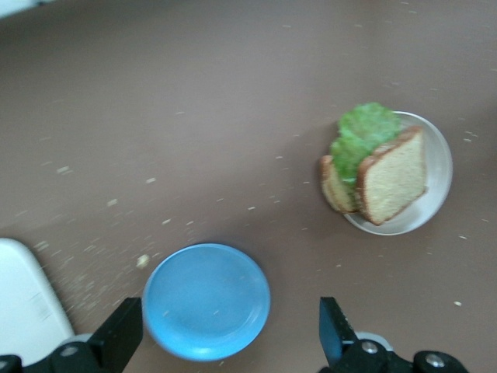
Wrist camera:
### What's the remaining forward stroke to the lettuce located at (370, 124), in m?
0.281

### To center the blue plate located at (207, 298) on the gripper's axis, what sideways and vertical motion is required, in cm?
left 6.2 / down 14.6

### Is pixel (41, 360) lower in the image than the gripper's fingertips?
yes

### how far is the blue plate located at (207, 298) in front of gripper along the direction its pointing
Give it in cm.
32.0

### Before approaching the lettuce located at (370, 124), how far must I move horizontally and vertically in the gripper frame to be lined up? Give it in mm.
right 181 / up 132

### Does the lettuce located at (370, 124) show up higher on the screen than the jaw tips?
yes

